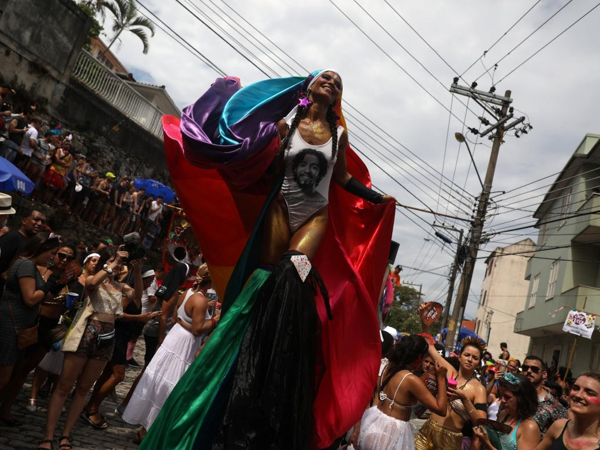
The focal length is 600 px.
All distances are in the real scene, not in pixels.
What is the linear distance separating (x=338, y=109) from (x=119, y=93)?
17.2 m

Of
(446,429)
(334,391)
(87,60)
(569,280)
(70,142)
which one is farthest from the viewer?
(569,280)

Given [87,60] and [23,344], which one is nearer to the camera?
[23,344]

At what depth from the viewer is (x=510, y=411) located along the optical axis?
511 cm

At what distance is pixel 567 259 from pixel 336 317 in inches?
873

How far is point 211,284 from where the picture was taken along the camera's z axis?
6.14m

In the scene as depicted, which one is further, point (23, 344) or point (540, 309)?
point (540, 309)

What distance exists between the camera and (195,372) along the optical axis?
3.40 metres

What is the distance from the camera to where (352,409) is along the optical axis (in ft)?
12.4

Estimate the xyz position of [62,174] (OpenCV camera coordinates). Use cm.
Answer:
(-515, -109, 1299)

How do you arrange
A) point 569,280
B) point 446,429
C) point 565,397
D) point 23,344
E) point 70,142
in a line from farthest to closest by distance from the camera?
point 569,280
point 70,142
point 565,397
point 446,429
point 23,344

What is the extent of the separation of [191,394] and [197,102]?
191 centimetres

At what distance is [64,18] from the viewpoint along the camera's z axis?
15838 millimetres

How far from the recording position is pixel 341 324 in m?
3.97

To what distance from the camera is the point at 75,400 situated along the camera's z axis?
16.6ft

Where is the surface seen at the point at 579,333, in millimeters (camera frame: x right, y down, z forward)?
(6713, 2599, 14646)

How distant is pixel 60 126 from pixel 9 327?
39.9 ft

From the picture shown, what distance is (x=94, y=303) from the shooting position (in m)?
5.21

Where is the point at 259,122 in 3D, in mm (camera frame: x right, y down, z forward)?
(-272, -698, 4085)

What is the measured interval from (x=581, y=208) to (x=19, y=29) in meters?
17.8

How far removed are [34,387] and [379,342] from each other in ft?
12.6

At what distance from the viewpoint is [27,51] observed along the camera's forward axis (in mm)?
14805

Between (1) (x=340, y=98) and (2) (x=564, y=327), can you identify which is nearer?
(1) (x=340, y=98)
